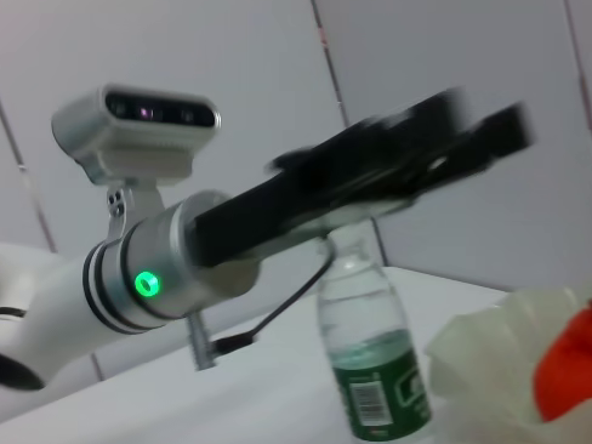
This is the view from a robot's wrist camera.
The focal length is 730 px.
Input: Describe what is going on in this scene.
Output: A white robot arm with a camera mounted on it and a dark, blurry gripper reaches over a white surface. A clear plastic bottle with a green label stands behind the gripper, and a pale object and something bright red are at the right edge. Light grey panels fill the background.
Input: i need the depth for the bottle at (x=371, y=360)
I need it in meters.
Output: About 0.484 m
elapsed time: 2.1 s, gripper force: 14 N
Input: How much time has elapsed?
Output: The elapsed time is 2.1 s.
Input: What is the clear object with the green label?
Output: It is a plastic drink bottle.
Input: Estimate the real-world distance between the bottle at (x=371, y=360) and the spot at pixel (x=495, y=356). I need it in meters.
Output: About 0.140 m
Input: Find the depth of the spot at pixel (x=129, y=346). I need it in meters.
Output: About 0.899 m
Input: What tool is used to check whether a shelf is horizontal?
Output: A spirit level
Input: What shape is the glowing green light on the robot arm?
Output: A small ring
